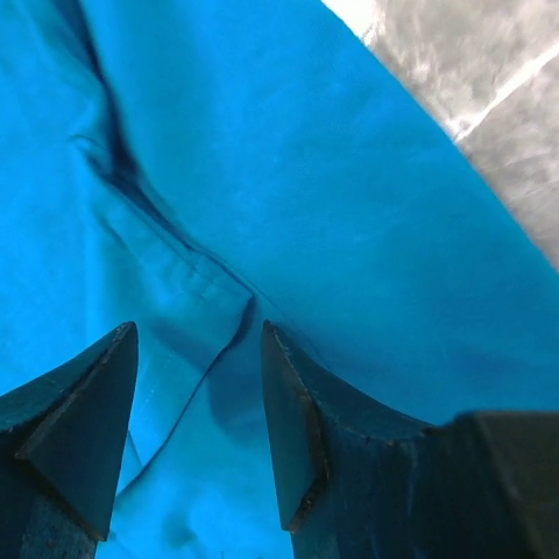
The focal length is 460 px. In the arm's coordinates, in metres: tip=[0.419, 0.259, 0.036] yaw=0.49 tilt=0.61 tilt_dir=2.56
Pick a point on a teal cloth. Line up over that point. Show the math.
Teal cloth: pixel (61, 169)
Spot straight below the gripper: (207, 322)
Gap right in the picture ≈ -0.055 m
Gap up in the picture ≈ 0.050 m
Picture right, in the arm's axes = (cos(yaw), sin(yaw)) = (cos(0.49), sin(0.49)) = (0.882, 0.471)
Picture up, in the arm's axes = (-sin(yaw), cos(yaw)) = (-0.471, 0.882)
Move = gap right × picture right + gap up × picture up = -0.055 × (0.882, 0.471) + 0.050 × (-0.471, 0.882) = (-0.072, 0.018) m
New position = tip + move = (0.419, 0.259) + (-0.072, 0.018) = (0.347, 0.277) m
Length of the move = √((-0.072)² + 0.018²) = 0.074 m
Lined up before the move (within 0.02 m)? 0.074 ≥ 0.02, so no
